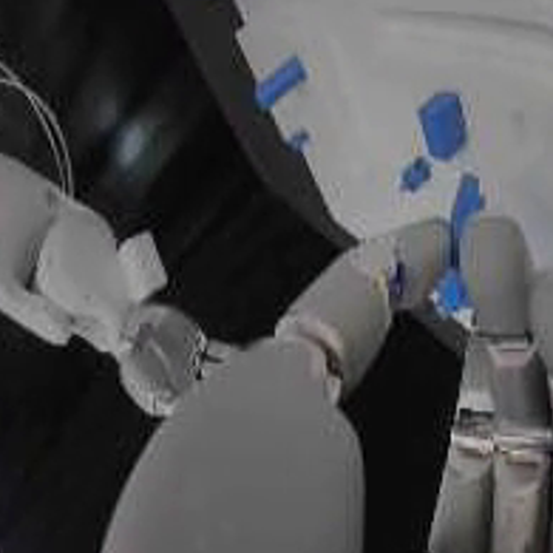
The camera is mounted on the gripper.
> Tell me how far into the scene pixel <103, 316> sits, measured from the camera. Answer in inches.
14.6 in.
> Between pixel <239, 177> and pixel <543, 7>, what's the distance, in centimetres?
141.9 cm.
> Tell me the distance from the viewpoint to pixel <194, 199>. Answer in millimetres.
1428 mm.
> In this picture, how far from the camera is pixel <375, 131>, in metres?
0.246 m.
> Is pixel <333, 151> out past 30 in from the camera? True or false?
False.
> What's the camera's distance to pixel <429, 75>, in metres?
0.159 m.
